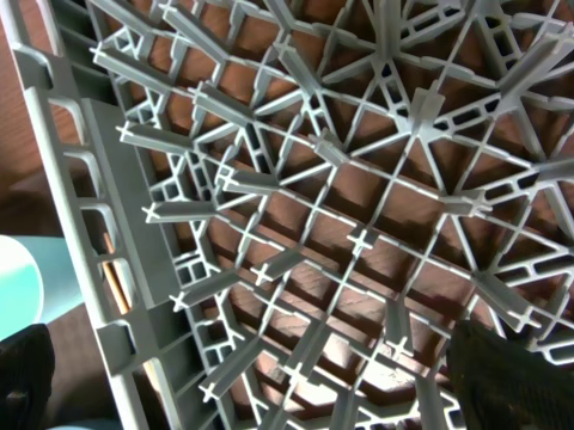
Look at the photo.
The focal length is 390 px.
- In the left-right direction, how far is the light-blue cup at (19, 287) from the fingers in centimetres? Reply in plain English.
- I'd say 18.9 cm to the left.
- How far does the TCP still need to travel forward to reach the level of the light-blue cup at (19, 287) in centimetres? Reply in plain English.
- The light-blue cup at (19, 287): 18.7 cm.
